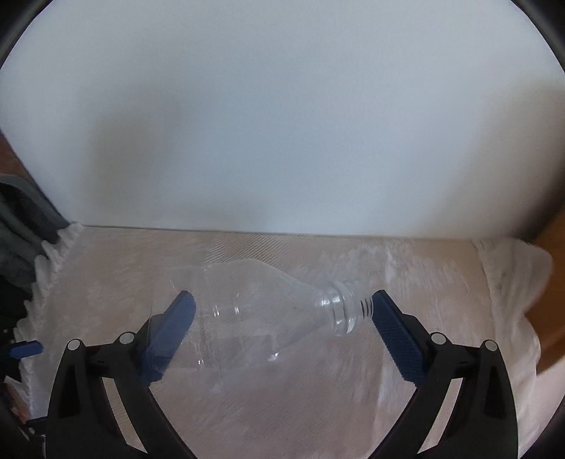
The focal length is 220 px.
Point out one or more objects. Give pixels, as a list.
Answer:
- clear empty plastic bottle (268, 314)
- lace tablecloth (300, 395)

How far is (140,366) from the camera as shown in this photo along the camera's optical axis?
0.184ft

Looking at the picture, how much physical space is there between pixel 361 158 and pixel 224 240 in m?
0.142

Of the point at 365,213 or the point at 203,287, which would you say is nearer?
the point at 365,213

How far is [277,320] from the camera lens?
15.3cm

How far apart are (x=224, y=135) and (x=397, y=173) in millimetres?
110

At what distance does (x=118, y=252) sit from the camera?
218mm

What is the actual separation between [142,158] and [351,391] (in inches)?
9.22

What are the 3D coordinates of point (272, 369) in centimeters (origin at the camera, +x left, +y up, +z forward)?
(0.7, -9.6, 13.0)

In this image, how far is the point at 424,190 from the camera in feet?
0.400

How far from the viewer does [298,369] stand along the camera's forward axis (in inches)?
5.03

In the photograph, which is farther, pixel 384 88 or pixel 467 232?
pixel 467 232

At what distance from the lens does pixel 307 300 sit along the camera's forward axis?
15.8 cm

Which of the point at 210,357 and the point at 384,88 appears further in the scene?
the point at 210,357

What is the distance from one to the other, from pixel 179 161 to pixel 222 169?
0.117 feet

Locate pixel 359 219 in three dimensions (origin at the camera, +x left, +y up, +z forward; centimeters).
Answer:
(-5.9, 1.0, 15.8)

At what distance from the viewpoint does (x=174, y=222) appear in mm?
207

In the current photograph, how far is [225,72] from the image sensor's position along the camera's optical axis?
0.293ft
